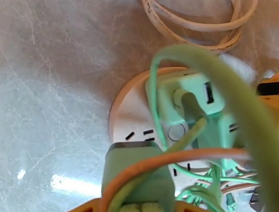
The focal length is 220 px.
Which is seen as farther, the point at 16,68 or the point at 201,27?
the point at 201,27

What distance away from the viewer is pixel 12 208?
17.5 cm

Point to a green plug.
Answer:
[131, 157]

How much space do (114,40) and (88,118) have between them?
0.222ft

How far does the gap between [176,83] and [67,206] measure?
0.506 feet

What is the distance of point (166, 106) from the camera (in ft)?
0.469

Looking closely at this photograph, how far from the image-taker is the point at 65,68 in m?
0.173

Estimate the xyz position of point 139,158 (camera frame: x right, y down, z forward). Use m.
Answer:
(0.000, 0.019, 0.080)

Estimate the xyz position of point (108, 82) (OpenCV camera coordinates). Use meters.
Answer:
(-0.026, -0.019, 0.182)

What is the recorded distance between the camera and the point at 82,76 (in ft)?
0.580

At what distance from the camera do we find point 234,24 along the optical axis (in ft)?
0.649

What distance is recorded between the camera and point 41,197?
0.594 ft

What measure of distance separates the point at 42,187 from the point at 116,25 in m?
0.158

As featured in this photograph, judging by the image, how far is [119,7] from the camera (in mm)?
176

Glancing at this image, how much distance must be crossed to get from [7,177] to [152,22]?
0.194 metres

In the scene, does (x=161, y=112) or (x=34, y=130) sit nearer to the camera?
(x=161, y=112)

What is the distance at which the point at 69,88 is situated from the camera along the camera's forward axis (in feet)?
0.577

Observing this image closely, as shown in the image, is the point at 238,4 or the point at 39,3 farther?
the point at 238,4
